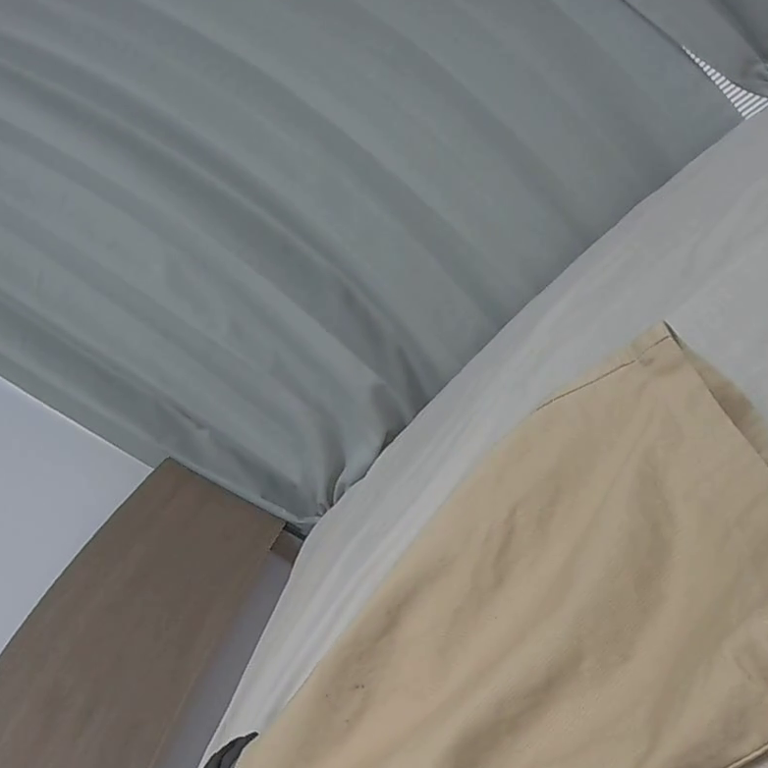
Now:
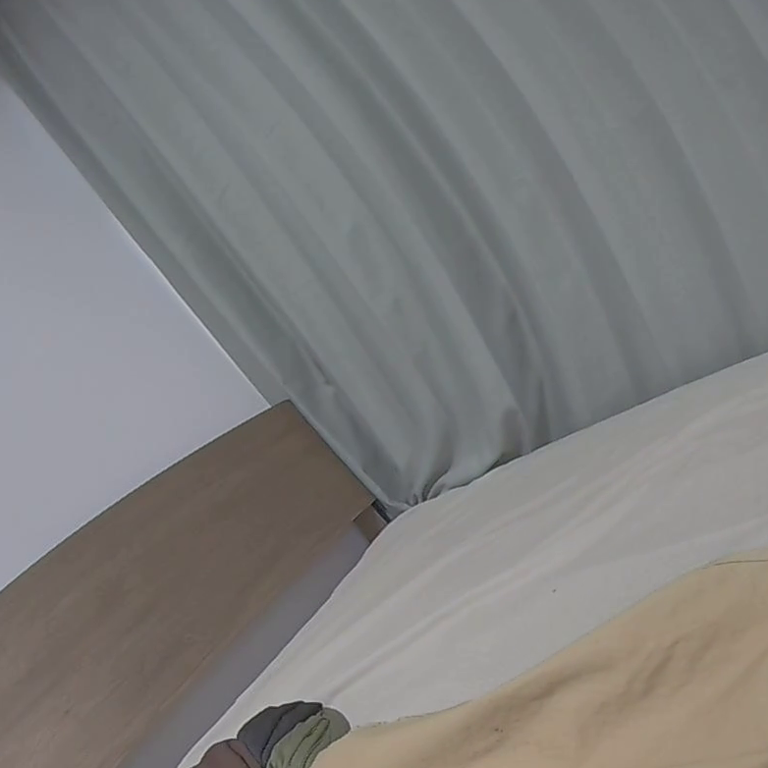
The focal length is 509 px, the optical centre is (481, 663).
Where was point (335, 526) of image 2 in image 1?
[253, 562]
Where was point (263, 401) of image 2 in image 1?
[145, 467]
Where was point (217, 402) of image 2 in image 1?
[105, 485]
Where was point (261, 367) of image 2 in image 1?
[132, 436]
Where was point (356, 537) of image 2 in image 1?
[279, 564]
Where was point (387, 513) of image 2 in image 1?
[300, 531]
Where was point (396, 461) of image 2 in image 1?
[291, 478]
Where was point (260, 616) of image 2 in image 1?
[205, 673]
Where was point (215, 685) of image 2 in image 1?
[182, 754]
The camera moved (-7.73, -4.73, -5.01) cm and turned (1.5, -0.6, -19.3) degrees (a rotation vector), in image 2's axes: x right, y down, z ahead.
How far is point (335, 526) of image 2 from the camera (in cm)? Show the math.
Match in image 1: (253, 562)
Lens distortion: too large to triangulate
Depth by eye ~ 133.7 cm
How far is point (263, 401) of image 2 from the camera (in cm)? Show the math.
Match in image 1: (145, 467)
Lens distortion: too large to triangulate
Depth by eye ~ 131.8 cm
